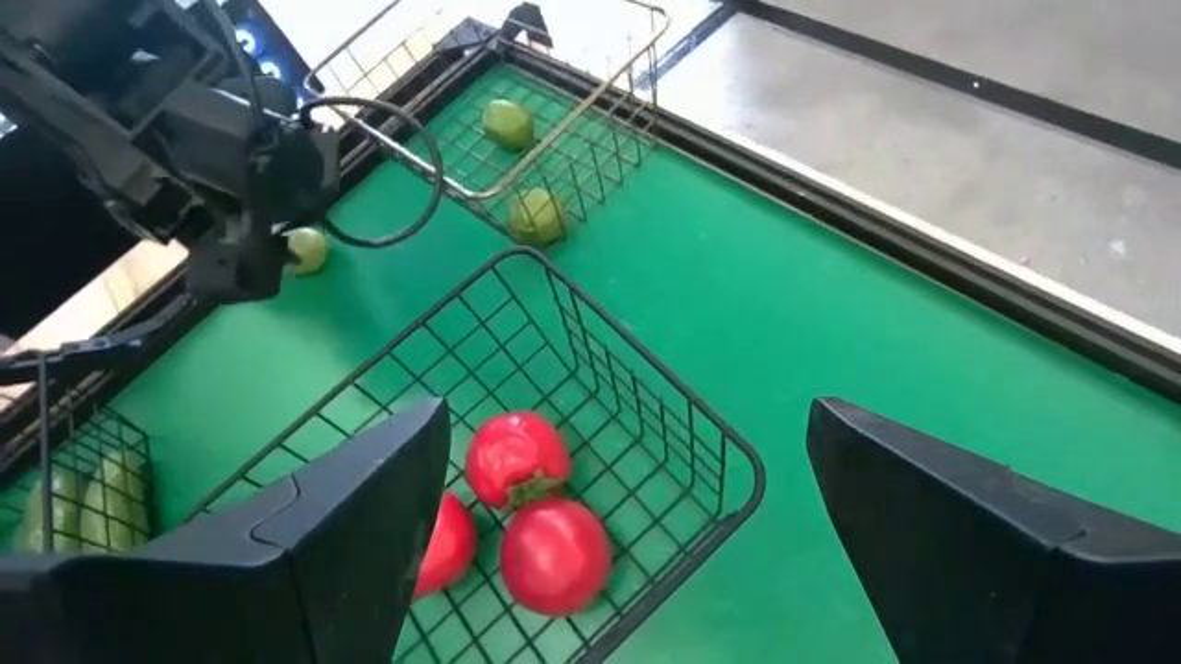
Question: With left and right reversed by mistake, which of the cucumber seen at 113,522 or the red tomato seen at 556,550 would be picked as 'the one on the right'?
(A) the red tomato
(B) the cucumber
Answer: (B)

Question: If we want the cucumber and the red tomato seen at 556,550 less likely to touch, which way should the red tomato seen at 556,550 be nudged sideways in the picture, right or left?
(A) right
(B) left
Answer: (A)

